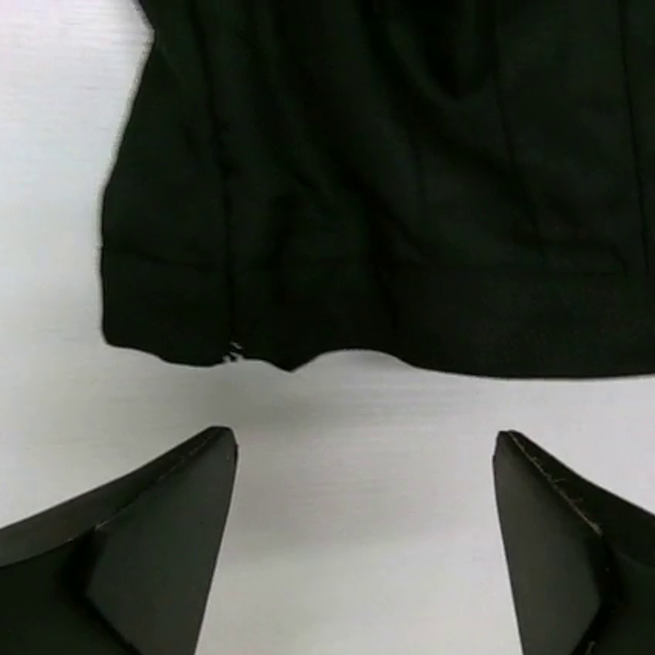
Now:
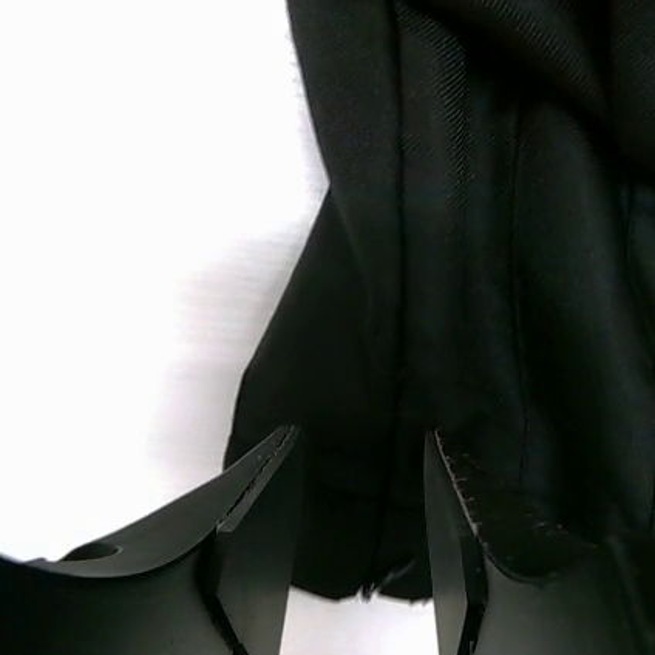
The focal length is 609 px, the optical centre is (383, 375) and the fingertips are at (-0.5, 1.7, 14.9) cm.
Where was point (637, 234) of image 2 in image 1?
[391, 34]
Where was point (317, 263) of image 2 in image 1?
[146, 88]
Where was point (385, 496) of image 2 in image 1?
[231, 271]
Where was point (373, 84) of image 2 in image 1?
out of view
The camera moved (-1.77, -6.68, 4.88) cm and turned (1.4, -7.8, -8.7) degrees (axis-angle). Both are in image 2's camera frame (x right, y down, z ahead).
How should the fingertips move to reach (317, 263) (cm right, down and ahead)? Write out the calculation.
Same point in image 1: (146, 88)
Lens distortion: small
Corrected for the turn = (146, 88) rotated by (-1.4, 7.8, 8.7) degrees = (281, 91)
Disparity in y = 91 − 263 = -172 px
Pixels from centre = 91 − 375 = -284 px
Depth = (focal length × move down − pixels from centre × move ahead) / disparity = (609 × (-6.68) − (-284) × 4.88) / (-172) = (-4068.12 − (-1385.92)) / (-172) = -2682.2 / (-172) = 15.6 cm
Right of the camera = (x − centre x) × depth / focal length = (317 − 383) × 15.6 / 609 = -1.7 cm
Down from the camera = (y − centre y) × depth / focal length = (263 − 375) × 15.6 / 609 = -2.9 cm
From the fingertips = (right, down, depth) − fingertips = (-1.7, -2.9, 15.6) − (-0.5, 1.7, 14.9) = (-1.2, -4.6, 0.7) cm
Between the fingers? no
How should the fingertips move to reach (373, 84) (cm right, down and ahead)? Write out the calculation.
Same point in image 1: out of view, so can't triangulate
Depth by eye ≈ 13.9 cm
Right of the camera = (x − centre x) × depth / focal length = (373 − 383) × 13.9 / 609 = -0.2 cm
Down from the camera = (y − centre y) × depth / focal length = (84 − 375) × 13.9 / 609 = -6.6 cm
From the fingertips = (right, down, depth) − fingertips = (-0.2, -6.6, 13.9) − (-0.5, 1.7, 14.9) = (0.3, -8.3, -1.0) cm
Between the fingers? no
